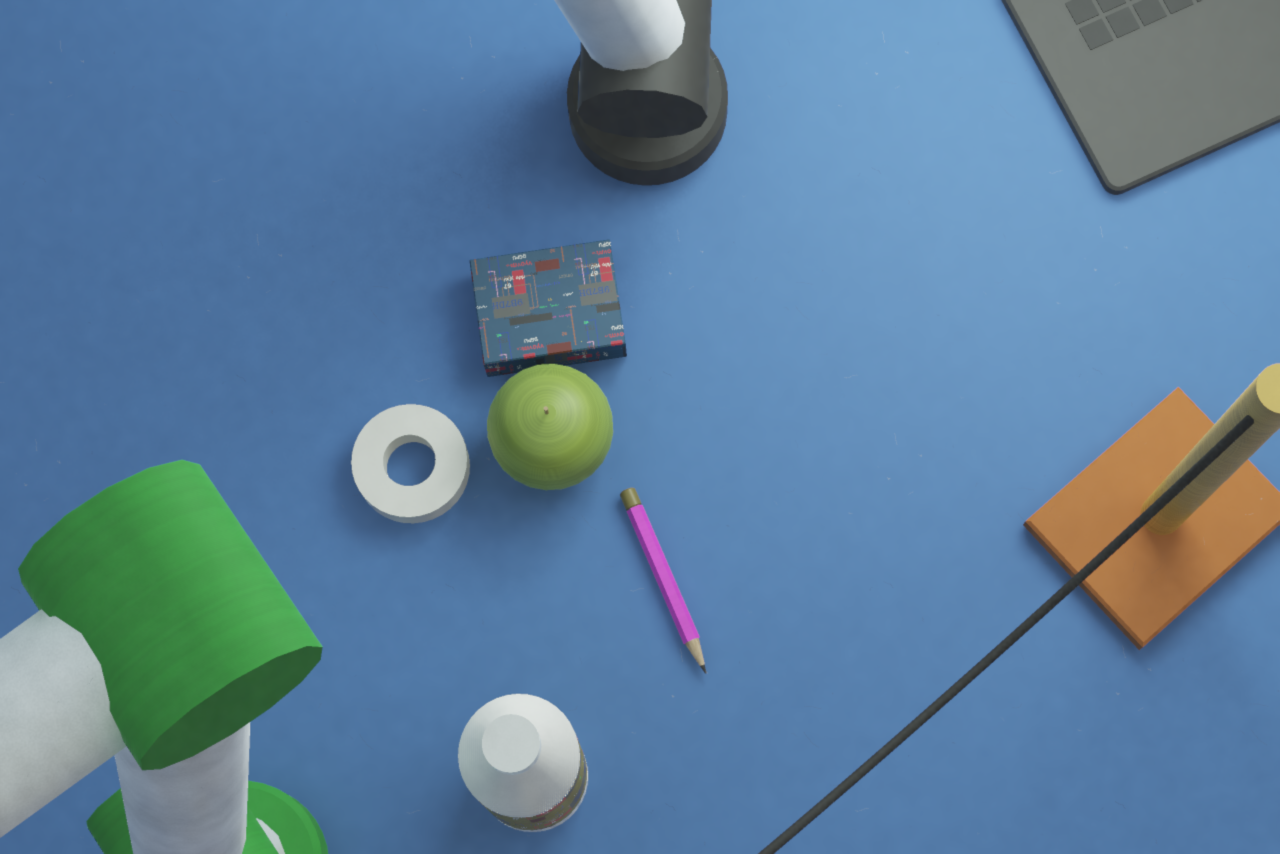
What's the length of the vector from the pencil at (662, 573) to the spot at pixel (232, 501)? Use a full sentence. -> Taking depth into account, the pencil at (662, 573) and the spot at pixel (232, 501) are 0.27 meters apart.
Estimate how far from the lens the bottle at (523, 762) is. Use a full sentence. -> The camera is separated from the bottle at (523, 762) by 1.20 meters.
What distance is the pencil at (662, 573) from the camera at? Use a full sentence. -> The z-distance from the camera to the pencil at (662, 573) is 1.39 meters.
